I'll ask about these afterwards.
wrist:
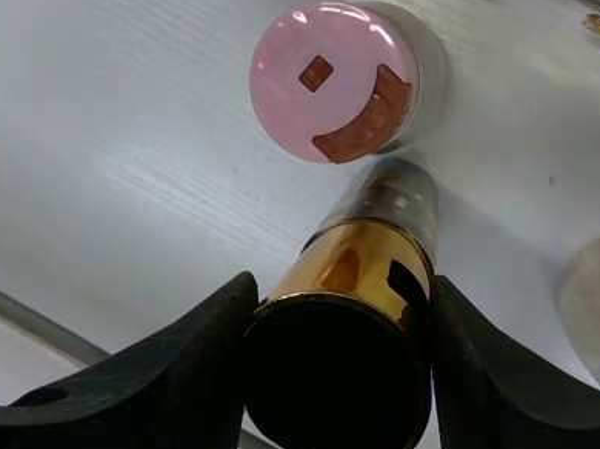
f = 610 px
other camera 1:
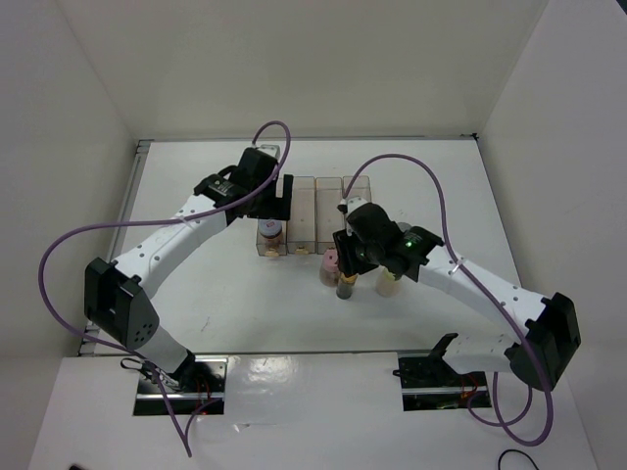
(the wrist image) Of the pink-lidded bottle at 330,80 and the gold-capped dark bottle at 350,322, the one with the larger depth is the pink-lidded bottle.
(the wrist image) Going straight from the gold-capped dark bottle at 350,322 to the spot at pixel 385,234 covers 1.8 in.
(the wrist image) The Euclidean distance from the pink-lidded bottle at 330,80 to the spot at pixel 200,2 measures 5.5 in.
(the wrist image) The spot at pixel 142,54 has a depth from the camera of 11.6 in.
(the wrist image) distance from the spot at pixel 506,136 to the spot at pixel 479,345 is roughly 7.3 in
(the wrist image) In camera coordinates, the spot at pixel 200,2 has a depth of 11.1 in.
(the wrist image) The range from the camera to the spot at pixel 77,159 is 12.5 in.
